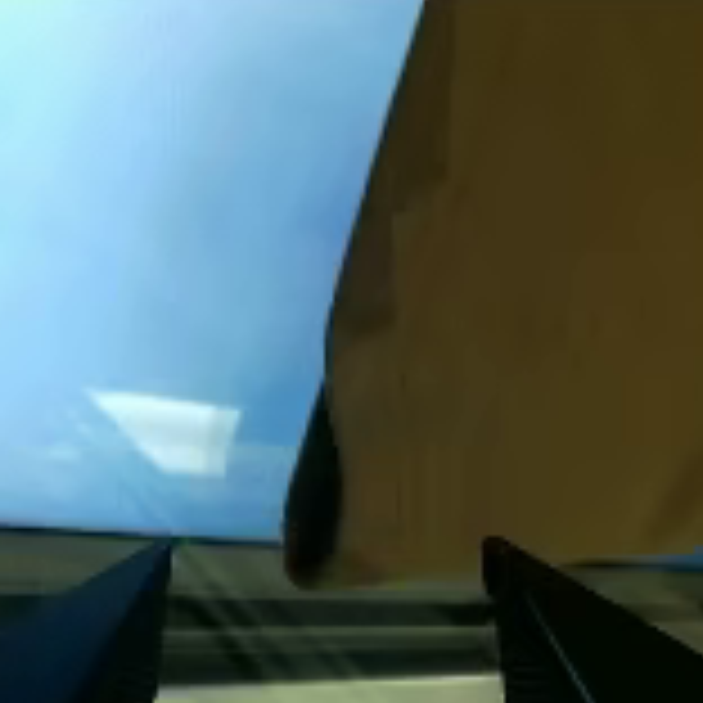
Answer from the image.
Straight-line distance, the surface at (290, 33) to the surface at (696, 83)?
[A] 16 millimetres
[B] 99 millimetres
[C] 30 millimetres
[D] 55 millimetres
B
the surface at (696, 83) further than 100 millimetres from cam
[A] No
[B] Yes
B
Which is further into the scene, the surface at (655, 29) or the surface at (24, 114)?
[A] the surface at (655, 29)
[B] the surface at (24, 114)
A
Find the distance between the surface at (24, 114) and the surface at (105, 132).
14 millimetres
